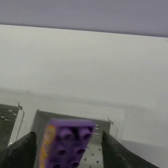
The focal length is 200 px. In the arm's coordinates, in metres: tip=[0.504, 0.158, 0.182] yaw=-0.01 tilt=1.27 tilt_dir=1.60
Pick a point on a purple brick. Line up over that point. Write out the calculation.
Purple brick: at (63, 150)
Going straight down, the gripper lands at: (67, 137)
Gap right in the picture ≈ -0.005 m
Gap up in the picture ≈ -0.007 m
Picture right, in the arm's axes = (cos(yaw), sin(yaw)) = (cos(-0.01), sin(-0.01)) = (1.000, -0.010)
Picture up, in the arm's axes = (-sin(yaw), cos(yaw)) = (0.010, 1.000)
Move = gap right * picture right + gap up * picture up = -0.005 * (1.000, -0.010) + (-0.007) * (0.010, 1.000) = (-0.005, -0.007) m
Target = tip + move = (0.504, 0.158) + (-0.005, -0.007) = (0.499, 0.151) m
Length of the move = sqrt((-0.005)^2 + (-0.007)^2) = 0.009 m
Already lined up (within 0.02 m)? 0.009 < 0.02, so yes
